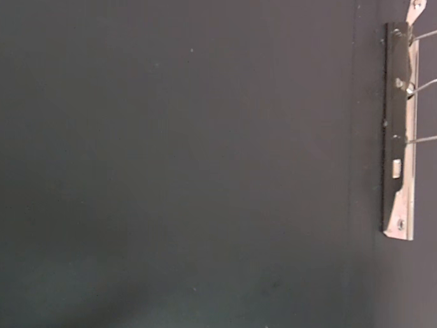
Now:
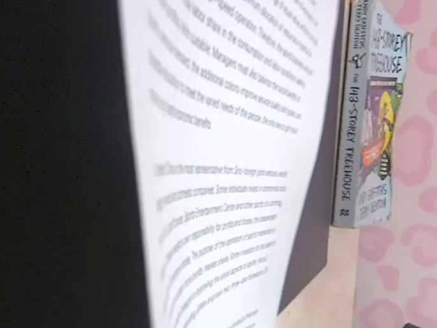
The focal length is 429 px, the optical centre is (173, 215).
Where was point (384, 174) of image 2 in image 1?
out of view
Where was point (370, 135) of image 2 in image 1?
out of view
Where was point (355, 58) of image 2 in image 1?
out of view
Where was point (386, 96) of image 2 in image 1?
out of view
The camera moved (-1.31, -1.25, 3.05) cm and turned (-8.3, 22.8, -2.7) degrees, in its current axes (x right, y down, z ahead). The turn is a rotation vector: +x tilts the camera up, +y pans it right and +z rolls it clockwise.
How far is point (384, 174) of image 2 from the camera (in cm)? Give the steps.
Same point in image 1: out of view, so can't triangulate
Depth by eye ≈ 48.2 cm
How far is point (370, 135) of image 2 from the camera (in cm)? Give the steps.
Same point in image 1: out of view, so can't triangulate
Depth by eye ≈ 41.4 cm
